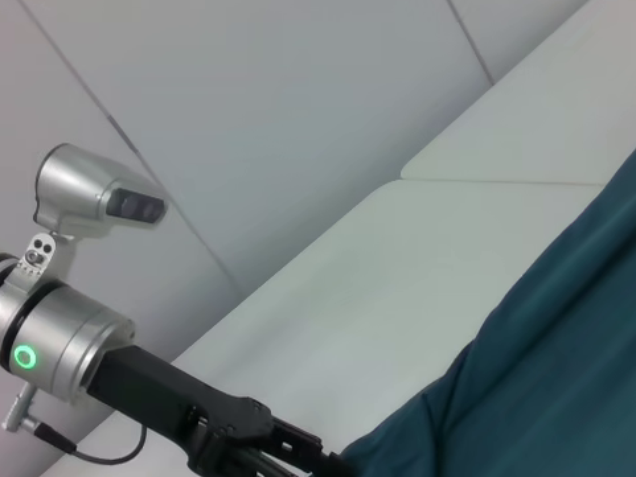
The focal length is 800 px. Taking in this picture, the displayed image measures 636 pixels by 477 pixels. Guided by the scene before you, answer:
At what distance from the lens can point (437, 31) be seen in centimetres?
92.8

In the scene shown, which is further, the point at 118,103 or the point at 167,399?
the point at 118,103

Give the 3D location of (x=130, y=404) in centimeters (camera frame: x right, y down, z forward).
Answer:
(-10.6, 9.4, 45.3)

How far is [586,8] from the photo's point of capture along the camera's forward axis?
0.971 m

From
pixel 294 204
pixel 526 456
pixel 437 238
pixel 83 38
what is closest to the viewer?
pixel 526 456

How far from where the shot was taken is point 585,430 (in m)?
0.409

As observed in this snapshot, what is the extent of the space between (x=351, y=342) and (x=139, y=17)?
1.336 ft

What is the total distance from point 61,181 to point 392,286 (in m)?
0.299

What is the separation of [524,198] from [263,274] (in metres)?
0.348

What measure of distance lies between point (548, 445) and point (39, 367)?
11.10 inches

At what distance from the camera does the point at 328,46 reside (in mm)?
886

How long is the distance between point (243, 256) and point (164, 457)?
296 millimetres

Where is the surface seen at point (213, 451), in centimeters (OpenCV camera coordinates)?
(-5.6, 11.4, 42.6)

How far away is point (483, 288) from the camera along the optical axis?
583mm

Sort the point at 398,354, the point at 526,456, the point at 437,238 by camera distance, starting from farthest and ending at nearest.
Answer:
the point at 437,238
the point at 398,354
the point at 526,456

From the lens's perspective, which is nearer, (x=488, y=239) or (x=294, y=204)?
(x=488, y=239)

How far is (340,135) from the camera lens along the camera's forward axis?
2.990 feet

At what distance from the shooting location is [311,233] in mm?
921

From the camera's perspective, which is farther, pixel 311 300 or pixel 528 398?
pixel 311 300

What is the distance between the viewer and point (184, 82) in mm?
840

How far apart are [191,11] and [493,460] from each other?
57.7cm

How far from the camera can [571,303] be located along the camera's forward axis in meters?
0.501

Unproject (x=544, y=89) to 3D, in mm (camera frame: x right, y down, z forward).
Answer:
(235, -155, 840)
